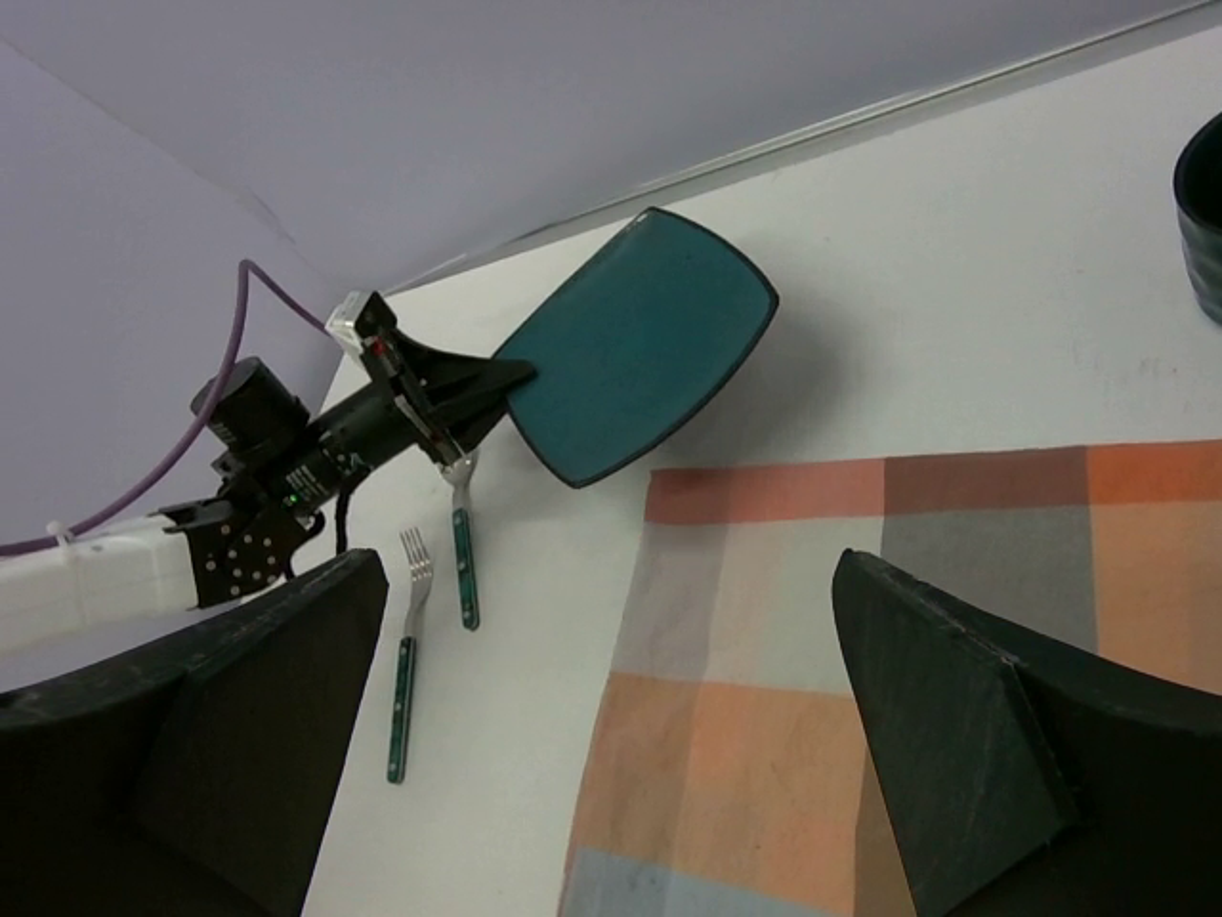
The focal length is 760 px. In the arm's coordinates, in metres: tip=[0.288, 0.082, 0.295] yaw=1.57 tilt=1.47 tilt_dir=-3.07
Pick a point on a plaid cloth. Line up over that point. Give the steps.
Plaid cloth: at (732, 801)
Going straight down, the gripper lands at: (974, 785)
Offset right in the picture: about -0.125 m
Offset up in the picture: about 0.005 m, ignoring height (the point only appears below the landing spot because of the viewpoint)
Picture right, in the arm's axes = (cos(yaw), sin(yaw)) = (cos(1.57), sin(1.57)) = (0.001, 1.000)
Picture up, in the arm's axes = (-sin(yaw), cos(yaw)) = (-1.000, 0.001)
Move = offset right * picture right + offset up * picture up = -0.125 * (0.001, 1.000) + 0.005 * (-1.000, 0.001) = (-0.005, -0.125) m
New position = tip + move = (0.288, 0.082) + (-0.005, -0.125) = (0.283, -0.043) m
Length of the move = sqrt((-0.005)^2 + (-0.125)^2) = 0.125 m
Lined up already (within 0.02 m)? 0.125 >= 0.02, so no
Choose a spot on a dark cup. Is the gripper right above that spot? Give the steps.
Dark cup: at (1194, 186)
Going straight down, the gripper lands at: (974, 785)
Offset right in the picture: about 0.174 m
Offset up in the picture: about 0.230 m
Picture right, in the arm's axes = (cos(yaw), sin(yaw)) = (cos(1.57), sin(1.57)) = (0.001, 1.000)
Picture up, in the arm's axes = (-sin(yaw), cos(yaw)) = (-1.000, 0.001)
Move = offset right * picture right + offset up * picture up = 0.174 * (0.001, 1.000) + 0.230 * (-1.000, 0.001) = (-0.230, 0.174) m
New position = tip + move = (0.288, 0.082) + (-0.230, 0.174) = (0.058, 0.256) m
Length of the move = sqrt((-0.230)^2 + 0.174^2) = 0.288 m
Lined up (within 0.02 m)? 0.288 >= 0.02, so no
